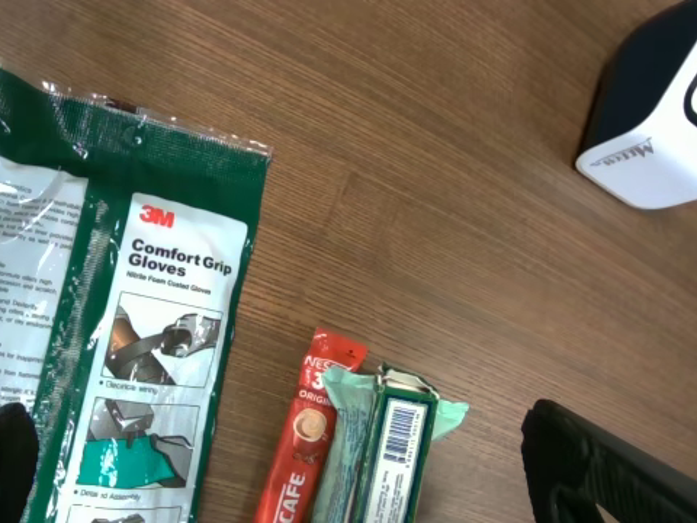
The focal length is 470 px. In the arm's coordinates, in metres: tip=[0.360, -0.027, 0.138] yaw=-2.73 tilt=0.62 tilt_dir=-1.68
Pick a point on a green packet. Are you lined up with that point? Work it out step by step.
Green packet: pixel (96, 233)
Going straight down, the gripper lands at: (184, 354)
Gap right in the image: about -0.040 m
Gap up in the image: about 0.056 m
Image right, in the arm's axes = (cos(yaw), sin(yaw)) = (cos(-2.73), sin(-2.73)) = (-0.916, -0.400)
Image up, in the arm's axes = (-sin(yaw), cos(yaw)) = (0.400, -0.916)
Move = gap right * image right + gap up * image up = -0.040 * (-0.916, -0.400) + 0.056 * (0.400, -0.916) = (0.059, -0.035) m
Goal = tip + move = (0.360, -0.027) + (0.059, -0.035) = (0.419, -0.062) m
Length of the move = sqrt(0.059^2 + (-0.035)^2) = 0.069 m
Lined up (within 0.02 m)? 0.069 >= 0.02, so no
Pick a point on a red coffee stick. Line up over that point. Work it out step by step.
Red coffee stick: pixel (334, 350)
Going straight down, the gripper lands at: (184, 354)
Gap right in the image: about 0.082 m
Gap up in the image: about -0.001 m
Image right, in the arm's axes = (cos(yaw), sin(yaw)) = (cos(-2.73), sin(-2.73)) = (-0.916, -0.400)
Image up, in the arm's axes = (-sin(yaw), cos(yaw)) = (0.400, -0.916)
Move = gap right * image right + gap up * image up = 0.082 * (-0.916, -0.400) + (-0.001) * (0.400, -0.916) = (-0.076, -0.032) m
Goal = tip + move = (0.360, -0.027) + (-0.076, -0.032) = (0.284, -0.059) m
Length of the move = sqrt((-0.076)^2 + (-0.032)^2) = 0.082 m
Already lined up (within 0.02 m)? 0.082 >= 0.02, so no
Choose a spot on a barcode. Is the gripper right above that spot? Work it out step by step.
Barcode: pixel (402, 414)
Going straight down, the gripper lands at: (184, 354)
Gap right in the image: about 0.085 m
Gap up in the image: about -0.022 m
Image right, in the arm's axes = (cos(yaw), sin(yaw)) = (cos(-2.73), sin(-2.73)) = (-0.916, -0.400)
Image up, in the arm's axes = (-sin(yaw), cos(yaw)) = (0.400, -0.916)
Move = gap right * image right + gap up * image up = 0.085 * (-0.916, -0.400) + (-0.022) * (0.400, -0.916) = (-0.087, -0.014) m
Goal = tip + move = (0.360, -0.027) + (-0.087, -0.014) = (0.273, -0.041) m
Length of the move = sqrt((-0.087)^2 + (-0.014)^2) = 0.088 m
Lined up (within 0.02 m)? 0.088 >= 0.02, so no
